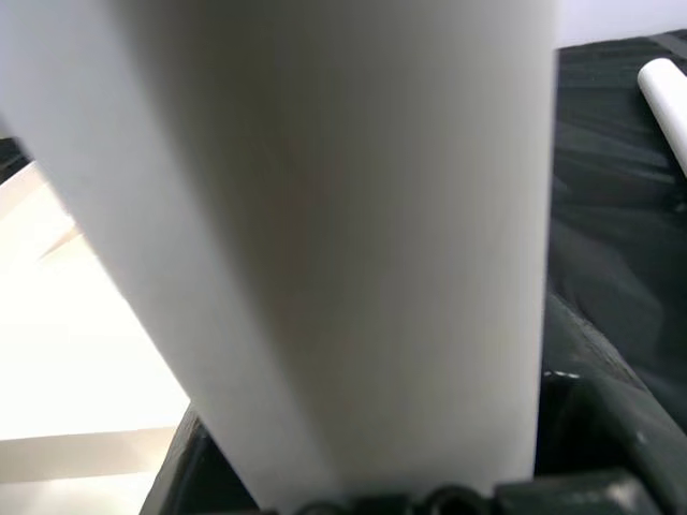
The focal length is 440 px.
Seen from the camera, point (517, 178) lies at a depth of 5.0cm.
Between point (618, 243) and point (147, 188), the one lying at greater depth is point (618, 243).
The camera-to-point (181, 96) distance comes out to 4.2cm.
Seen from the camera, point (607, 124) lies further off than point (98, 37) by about 36.3cm.
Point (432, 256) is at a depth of 5.0cm.
